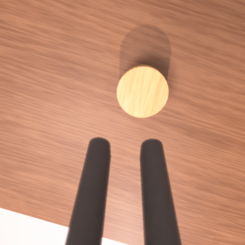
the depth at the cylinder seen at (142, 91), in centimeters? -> 19.7 cm
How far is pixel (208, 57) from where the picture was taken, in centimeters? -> 20.0 cm
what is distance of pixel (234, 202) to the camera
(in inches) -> 10.7 in
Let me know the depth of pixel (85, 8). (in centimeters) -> 19.4 cm
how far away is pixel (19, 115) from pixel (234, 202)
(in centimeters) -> 34.2 cm
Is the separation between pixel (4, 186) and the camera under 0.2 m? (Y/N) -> N
